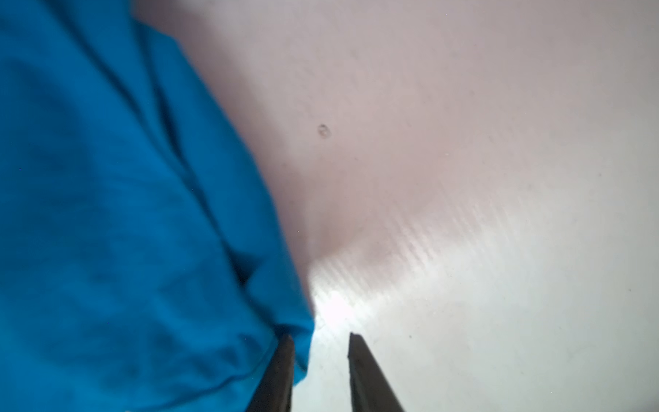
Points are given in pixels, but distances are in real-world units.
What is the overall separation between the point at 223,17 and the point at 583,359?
22.5 centimetres

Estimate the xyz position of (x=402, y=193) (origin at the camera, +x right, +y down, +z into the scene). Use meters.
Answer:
(0.033, -0.005, 0.113)

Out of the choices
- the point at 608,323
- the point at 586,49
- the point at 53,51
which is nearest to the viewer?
the point at 53,51

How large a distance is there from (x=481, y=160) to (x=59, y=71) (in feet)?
0.50

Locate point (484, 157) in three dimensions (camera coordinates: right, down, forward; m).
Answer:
(0.067, -0.020, 0.110)

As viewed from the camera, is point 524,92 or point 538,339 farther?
point 538,339

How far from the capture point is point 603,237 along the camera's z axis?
117mm

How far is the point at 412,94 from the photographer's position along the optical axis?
105mm

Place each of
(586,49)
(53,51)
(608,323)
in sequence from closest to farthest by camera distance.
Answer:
(53,51), (586,49), (608,323)

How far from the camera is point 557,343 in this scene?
12.7cm

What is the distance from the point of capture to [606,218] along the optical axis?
0.377ft

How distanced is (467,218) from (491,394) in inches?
3.69

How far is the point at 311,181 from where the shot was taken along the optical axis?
11.2 cm

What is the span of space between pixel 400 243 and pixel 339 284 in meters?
0.04

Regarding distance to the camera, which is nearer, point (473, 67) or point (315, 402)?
point (473, 67)

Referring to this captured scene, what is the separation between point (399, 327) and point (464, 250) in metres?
0.05

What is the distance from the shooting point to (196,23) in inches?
3.81

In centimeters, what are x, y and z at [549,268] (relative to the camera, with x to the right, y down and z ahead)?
(10.3, 2.7, 12.0)

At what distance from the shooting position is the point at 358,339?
88 millimetres

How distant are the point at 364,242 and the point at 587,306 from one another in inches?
4.40

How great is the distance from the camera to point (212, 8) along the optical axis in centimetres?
9.7

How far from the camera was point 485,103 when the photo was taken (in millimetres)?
106

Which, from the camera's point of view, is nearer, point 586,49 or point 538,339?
point 586,49
